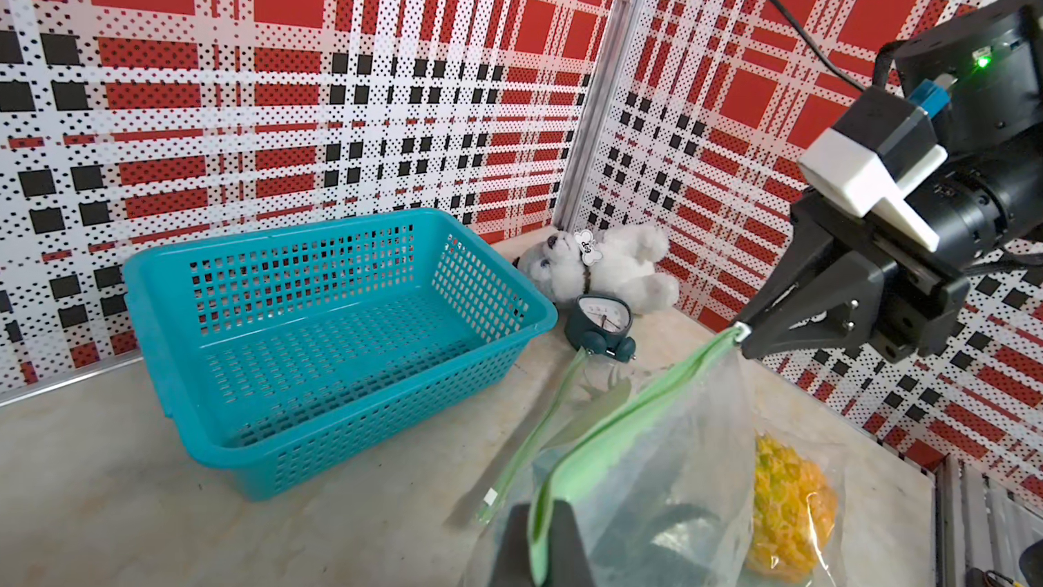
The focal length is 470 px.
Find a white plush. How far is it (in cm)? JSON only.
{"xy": [633, 245], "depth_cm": 70.3}
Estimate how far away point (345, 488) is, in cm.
41.7
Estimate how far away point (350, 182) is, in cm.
61.4
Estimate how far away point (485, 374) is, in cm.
51.7
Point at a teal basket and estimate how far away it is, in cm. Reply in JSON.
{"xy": [316, 334], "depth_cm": 55.2}
